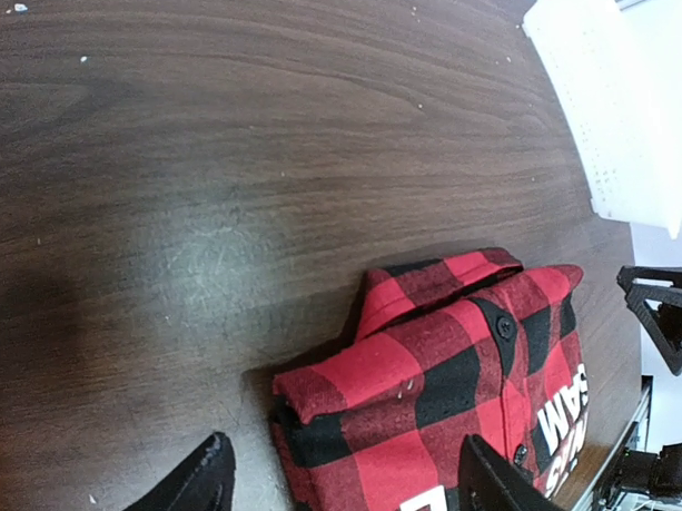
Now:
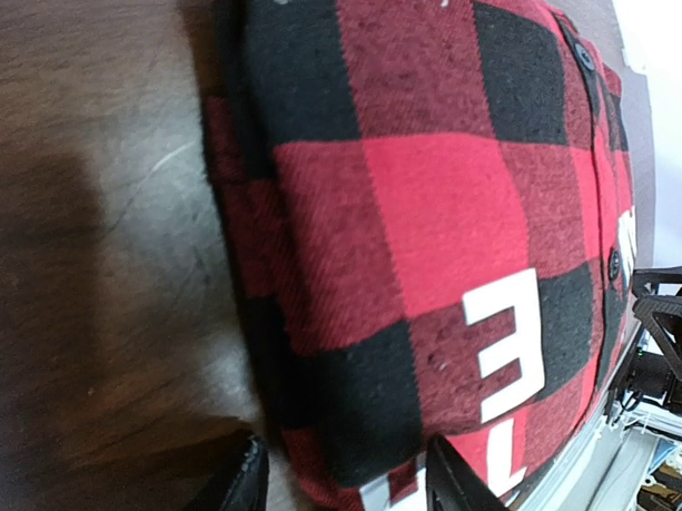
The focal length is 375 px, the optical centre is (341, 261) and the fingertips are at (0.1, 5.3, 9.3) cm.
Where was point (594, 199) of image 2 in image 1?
[500, 425]
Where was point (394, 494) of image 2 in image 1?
out of view
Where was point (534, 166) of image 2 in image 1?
[443, 432]
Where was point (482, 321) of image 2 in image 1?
out of view
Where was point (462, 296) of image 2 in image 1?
[399, 506]
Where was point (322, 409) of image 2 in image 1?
out of view
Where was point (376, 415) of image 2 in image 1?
out of view
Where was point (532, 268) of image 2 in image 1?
[441, 485]
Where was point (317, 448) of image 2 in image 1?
out of view
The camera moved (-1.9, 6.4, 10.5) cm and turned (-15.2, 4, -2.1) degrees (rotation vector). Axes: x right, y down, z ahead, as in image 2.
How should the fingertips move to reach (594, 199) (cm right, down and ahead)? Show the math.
Match in image 1: (500, 425)
Lens distortion: too large to triangulate
Estimated depth ≈ 11.1 cm
Right of the camera ≈ 9.0 cm
Down from the camera ≈ -2.2 cm
From the fingertips = (right, down, depth) − fingertips = (9.0, -2.2, 11.1) − (0.1, 5.3, 9.3) = (8.9, -7.5, 1.8) cm
If I closed now, would that point be between the fingertips? no
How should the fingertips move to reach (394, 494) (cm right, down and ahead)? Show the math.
Match in image 1: out of view, so can't triangulate
Estimated depth ≈ 8.9 cm
Right of the camera ≈ 1.4 cm
Down from the camera ≈ 6.4 cm
From the fingertips = (right, down, depth) − fingertips = (1.4, 6.4, 8.9) − (0.1, 5.3, 9.3) = (1.3, 1.1, -0.4) cm
If I closed now, would that point be between the fingertips? yes
